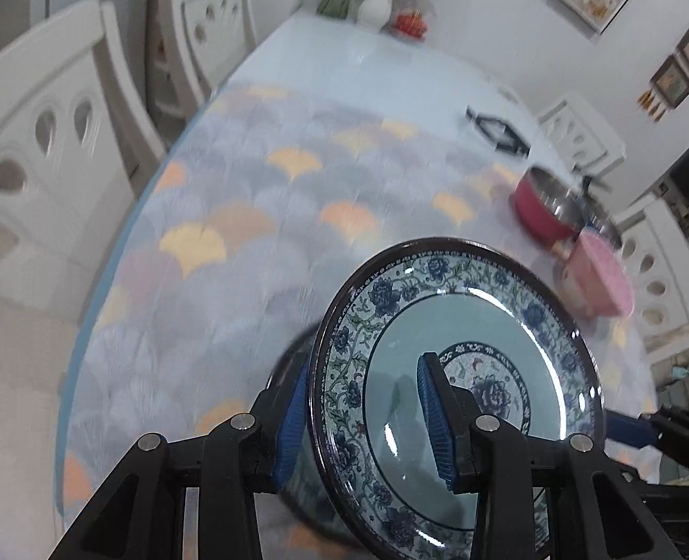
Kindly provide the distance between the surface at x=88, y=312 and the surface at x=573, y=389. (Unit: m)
0.333 m
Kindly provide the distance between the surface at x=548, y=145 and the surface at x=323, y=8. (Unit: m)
0.742 m
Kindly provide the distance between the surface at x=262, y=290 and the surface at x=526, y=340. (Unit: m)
0.185 m
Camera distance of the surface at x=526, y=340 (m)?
0.161 m
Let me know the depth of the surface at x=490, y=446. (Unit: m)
0.066 m
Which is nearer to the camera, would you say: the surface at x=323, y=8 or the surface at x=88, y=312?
The surface at x=88, y=312
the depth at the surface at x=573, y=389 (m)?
0.148 m
